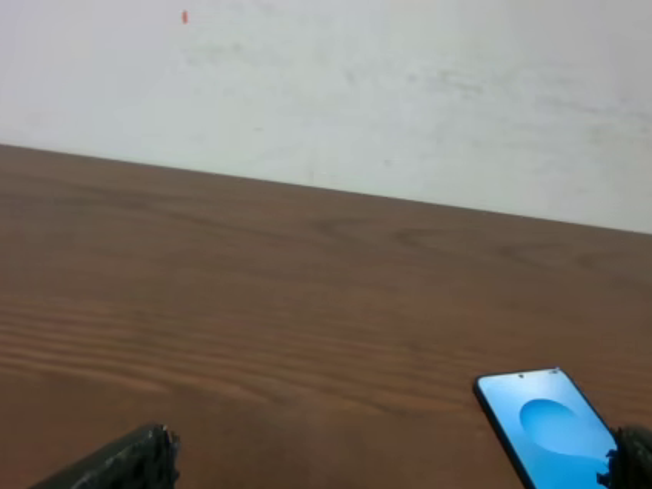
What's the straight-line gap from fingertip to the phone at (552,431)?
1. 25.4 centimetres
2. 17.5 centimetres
1
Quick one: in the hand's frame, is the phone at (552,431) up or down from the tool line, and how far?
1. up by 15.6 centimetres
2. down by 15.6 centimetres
2
